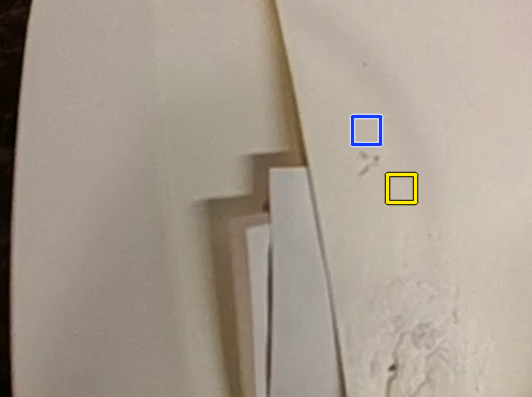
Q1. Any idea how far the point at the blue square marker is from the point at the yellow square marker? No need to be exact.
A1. 14 mm

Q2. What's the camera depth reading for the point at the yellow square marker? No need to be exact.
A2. 99 mm

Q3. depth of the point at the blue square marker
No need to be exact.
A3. 94 mm

